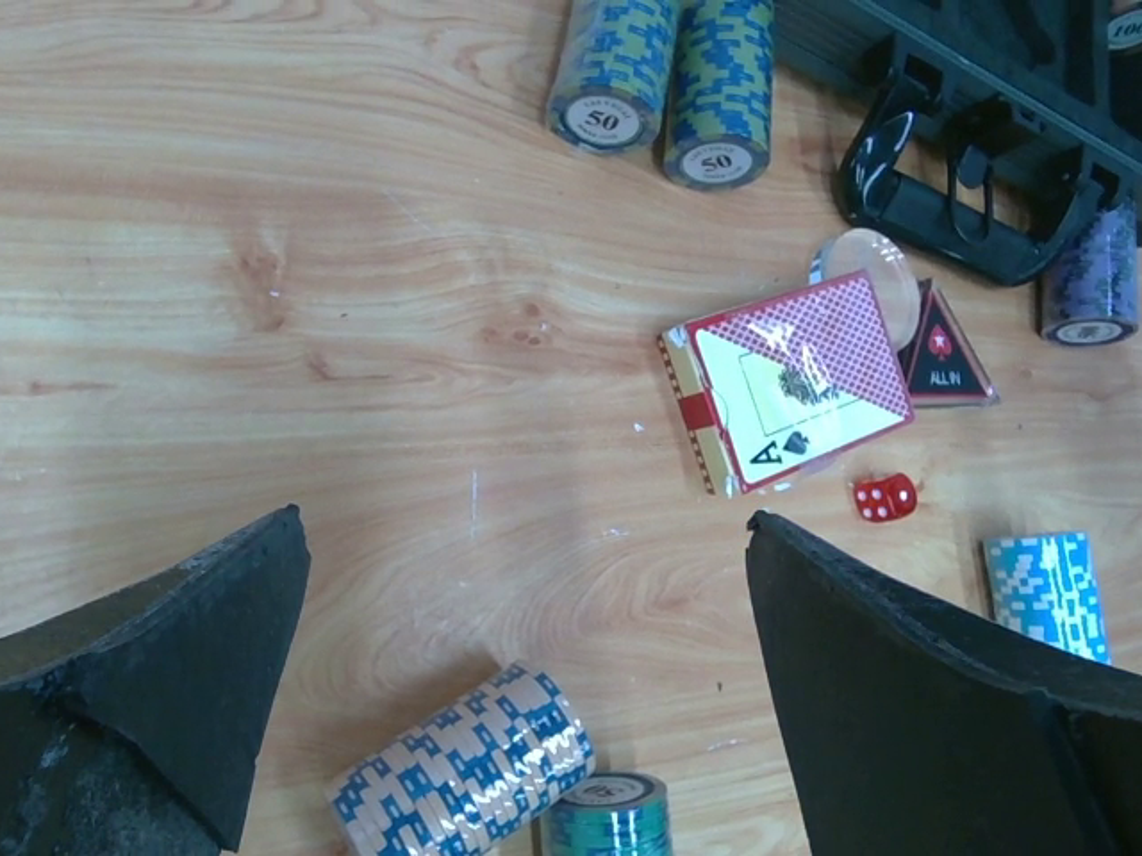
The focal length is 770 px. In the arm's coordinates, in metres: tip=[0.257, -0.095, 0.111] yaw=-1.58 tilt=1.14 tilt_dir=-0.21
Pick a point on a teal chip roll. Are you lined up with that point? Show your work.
Teal chip roll: at (605, 107)
Where the gripper would land if it went straight down: (396, 553)
Gap right in the image ≈ 0.060 m
Gap up in the image ≈ 0.154 m
Image right, in the arm's axes = (cos(yaw), sin(yaw)) = (cos(-1.58), sin(-1.58)) = (-0.009, -1.000)
Image up, in the arm's axes = (-sin(yaw), cos(yaw)) = (1.000, -0.009)
Move = gap right · image right + gap up · image up = 0.060 · (-0.009, -1.000) + 0.154 · (1.000, -0.009) = (0.153, -0.061) m
Target = tip + move = (0.257, -0.095) + (0.153, -0.061) = (0.410, -0.156) m
Distance to move = √(0.153² + (-0.061)²) = 0.165 m
Lined up (within 0.02 m)? 0.165 ≥ 0.02, so no
